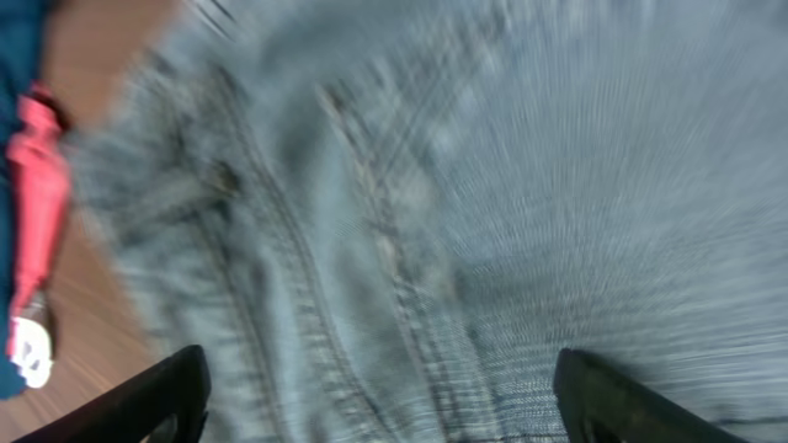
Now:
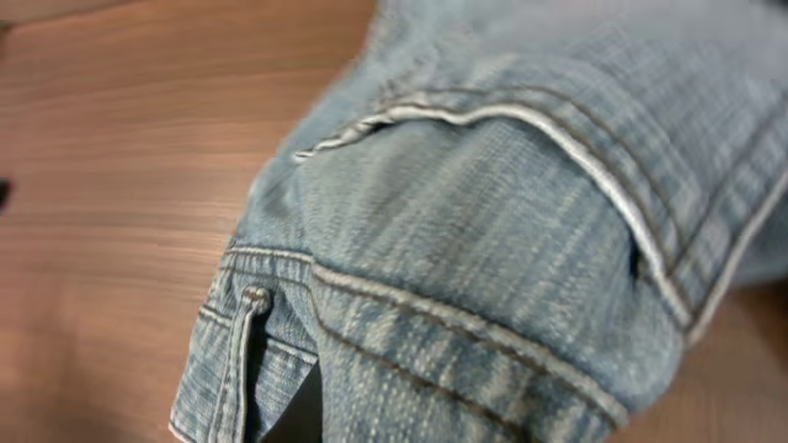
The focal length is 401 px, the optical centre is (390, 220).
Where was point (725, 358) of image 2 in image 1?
out of view
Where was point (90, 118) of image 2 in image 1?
out of view
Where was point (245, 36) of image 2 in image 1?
out of view
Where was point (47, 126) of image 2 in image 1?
out of view
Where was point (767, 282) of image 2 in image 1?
out of view
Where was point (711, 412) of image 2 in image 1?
out of view
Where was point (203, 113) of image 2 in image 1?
out of view
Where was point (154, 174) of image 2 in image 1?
out of view
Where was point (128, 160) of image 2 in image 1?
out of view
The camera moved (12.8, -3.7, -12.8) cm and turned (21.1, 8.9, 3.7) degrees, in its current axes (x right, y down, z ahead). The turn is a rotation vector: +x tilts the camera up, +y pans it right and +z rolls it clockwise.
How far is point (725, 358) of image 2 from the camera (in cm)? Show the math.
Match in image 1: out of view, so can't triangulate
Estimated depth ≈ 18.3 cm
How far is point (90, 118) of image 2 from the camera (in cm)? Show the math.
Match in image 1: out of view, so can't triangulate
Estimated depth ≈ 38.7 cm
